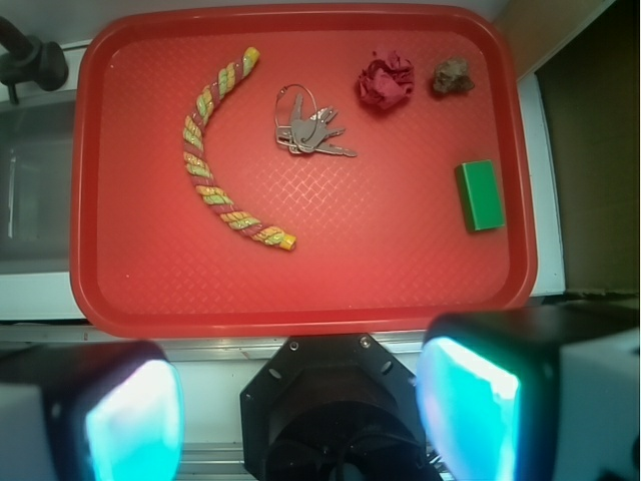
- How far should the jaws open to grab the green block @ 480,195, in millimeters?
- The span of the green block @ 480,195 from edge to edge is 34 millimeters.
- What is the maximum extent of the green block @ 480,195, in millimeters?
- The estimate for the length of the green block @ 480,195 is 61 millimeters.
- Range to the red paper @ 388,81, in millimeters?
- The red paper @ 388,81 is at a depth of 272 millimeters.
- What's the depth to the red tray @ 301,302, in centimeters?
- The z-distance from the camera to the red tray @ 301,302 is 29.1 centimeters.
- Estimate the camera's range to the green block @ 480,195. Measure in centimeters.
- The camera is separated from the green block @ 480,195 by 28.8 centimeters.
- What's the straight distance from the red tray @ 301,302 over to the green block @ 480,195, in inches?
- The estimated distance from the green block @ 480,195 to the red tray @ 301,302 is 7.2 inches.
